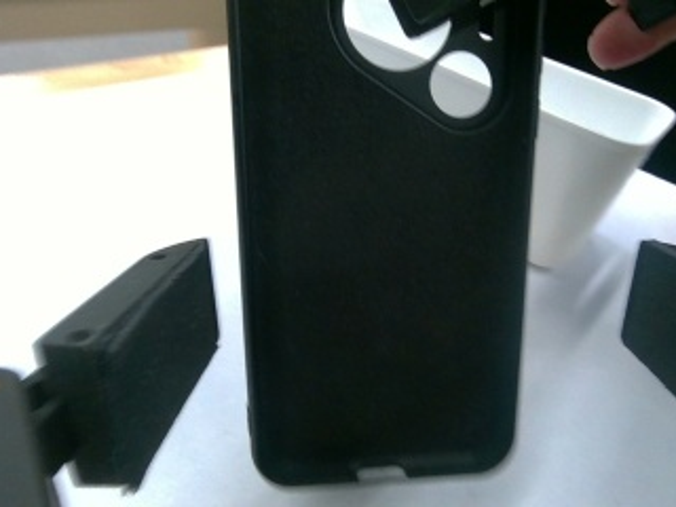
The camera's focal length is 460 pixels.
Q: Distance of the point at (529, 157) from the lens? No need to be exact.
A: approximately 115 millimetres
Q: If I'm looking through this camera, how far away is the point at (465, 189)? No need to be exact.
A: approximately 115 millimetres
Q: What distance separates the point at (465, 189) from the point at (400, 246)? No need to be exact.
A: approximately 22 millimetres
